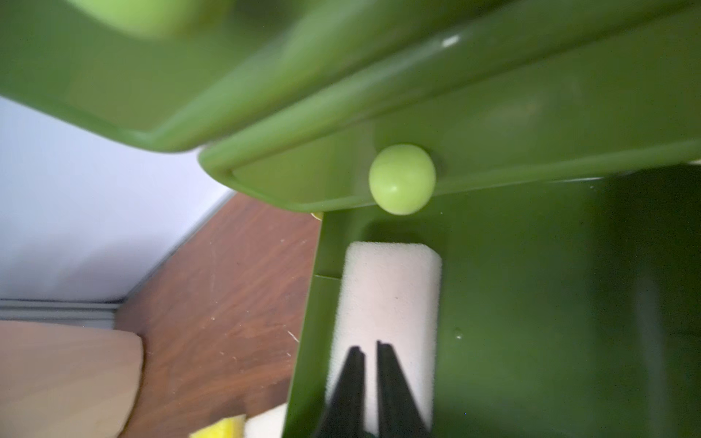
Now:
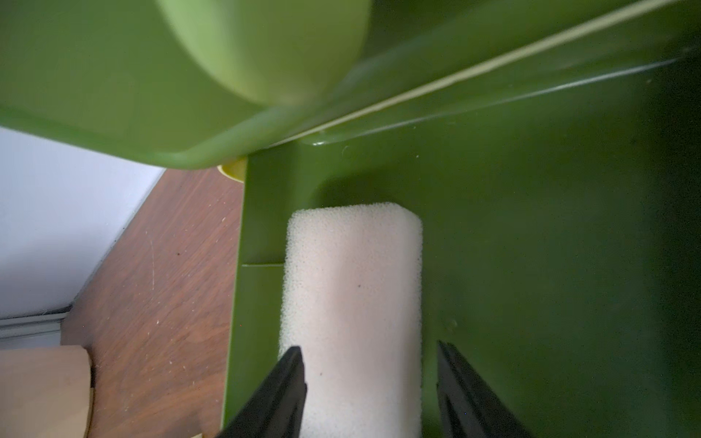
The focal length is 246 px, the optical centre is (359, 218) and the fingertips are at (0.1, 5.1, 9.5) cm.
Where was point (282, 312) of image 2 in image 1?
[336, 312]
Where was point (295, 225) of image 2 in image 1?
[352, 252]
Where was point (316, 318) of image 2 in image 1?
[363, 318]
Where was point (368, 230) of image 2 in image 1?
[405, 261]
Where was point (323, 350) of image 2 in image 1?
[367, 341]
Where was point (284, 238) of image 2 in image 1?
[342, 260]
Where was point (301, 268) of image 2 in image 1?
[354, 282]
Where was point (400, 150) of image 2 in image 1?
[429, 209]
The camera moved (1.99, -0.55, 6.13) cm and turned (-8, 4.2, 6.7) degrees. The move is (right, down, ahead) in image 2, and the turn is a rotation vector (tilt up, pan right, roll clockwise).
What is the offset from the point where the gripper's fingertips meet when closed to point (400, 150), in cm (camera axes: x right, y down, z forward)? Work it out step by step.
In image 1: (429, 209)
Lens distortion: small, but non-square pixels can throw off triangulation
Depth ≈ 13.2 cm
Right of the camera ≈ 2.2 cm
Down from the camera ≈ -3.4 cm
From the fingertips = (right, down, depth) - fingertips = (2.2, -3.4, 13.2) - (0.1, 5.1, 9.5) = (2.1, -8.5, 3.7) cm
Between the fingers? no
